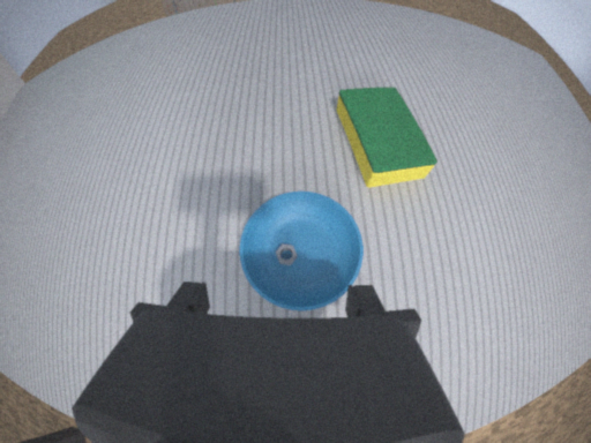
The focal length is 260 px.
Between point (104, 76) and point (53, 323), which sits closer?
point (53, 323)

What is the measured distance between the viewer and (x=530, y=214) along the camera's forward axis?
0.240m

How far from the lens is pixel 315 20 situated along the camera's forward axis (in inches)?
15.19

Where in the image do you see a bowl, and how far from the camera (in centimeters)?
(313, 243), 22.9 centimeters

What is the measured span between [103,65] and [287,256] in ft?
1.894

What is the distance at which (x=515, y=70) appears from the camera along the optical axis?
364 mm

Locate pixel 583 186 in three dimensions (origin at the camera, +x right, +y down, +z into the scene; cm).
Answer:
(53.7, -6.6, 25.7)

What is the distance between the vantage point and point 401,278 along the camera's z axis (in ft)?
0.720

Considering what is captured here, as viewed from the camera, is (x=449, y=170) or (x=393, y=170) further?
(x=449, y=170)

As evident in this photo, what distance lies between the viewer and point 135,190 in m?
0.257

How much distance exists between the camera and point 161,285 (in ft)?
0.721

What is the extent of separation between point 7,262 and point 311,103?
538mm

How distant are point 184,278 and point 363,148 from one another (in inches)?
8.30

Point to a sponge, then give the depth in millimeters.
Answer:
(384, 136), 235 millimeters

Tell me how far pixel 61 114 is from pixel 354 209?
0.565m

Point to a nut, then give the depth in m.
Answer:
[286,248], 0.222 m

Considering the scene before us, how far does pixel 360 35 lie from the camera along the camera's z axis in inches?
14.36

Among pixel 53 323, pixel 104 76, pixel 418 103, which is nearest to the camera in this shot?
pixel 53 323

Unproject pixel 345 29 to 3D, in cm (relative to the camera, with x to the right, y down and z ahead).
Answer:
(9.1, -35.0, 37.2)

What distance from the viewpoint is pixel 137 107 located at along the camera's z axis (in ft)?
1.014
